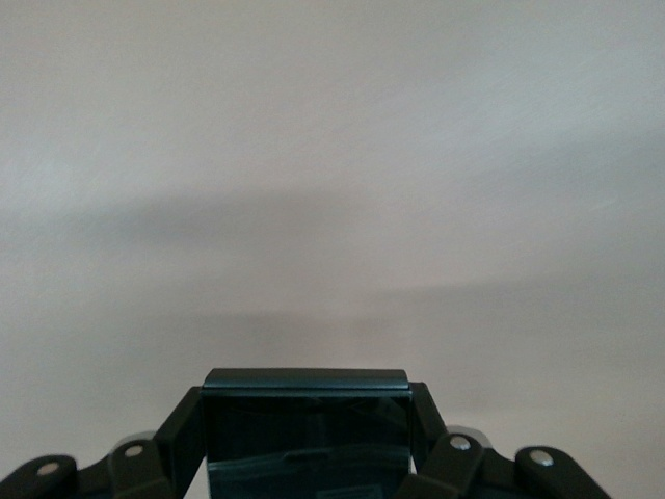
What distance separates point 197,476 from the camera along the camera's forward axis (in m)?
0.273

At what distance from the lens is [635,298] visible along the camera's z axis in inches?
9.86

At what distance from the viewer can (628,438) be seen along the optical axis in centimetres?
26.9

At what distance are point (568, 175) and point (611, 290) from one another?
3.10 inches

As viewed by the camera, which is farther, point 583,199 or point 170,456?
point 583,199

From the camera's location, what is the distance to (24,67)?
0.235 metres

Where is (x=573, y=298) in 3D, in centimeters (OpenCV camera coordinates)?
(15.0, 3.0, 25.2)

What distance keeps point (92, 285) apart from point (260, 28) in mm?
190

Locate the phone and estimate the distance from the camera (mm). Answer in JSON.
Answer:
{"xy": [304, 425], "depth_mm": 134}

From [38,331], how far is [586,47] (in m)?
0.381

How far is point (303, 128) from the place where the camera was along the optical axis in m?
0.237

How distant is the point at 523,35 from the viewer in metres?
0.224

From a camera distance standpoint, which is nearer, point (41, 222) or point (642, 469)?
point (41, 222)

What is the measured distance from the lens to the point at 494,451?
11.2 cm

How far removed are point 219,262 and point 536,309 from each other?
20.3 centimetres

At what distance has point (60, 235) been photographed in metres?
0.253

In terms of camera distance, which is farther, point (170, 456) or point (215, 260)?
point (215, 260)

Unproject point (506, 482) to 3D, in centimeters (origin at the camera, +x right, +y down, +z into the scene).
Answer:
(4.3, 5.8, 10.0)
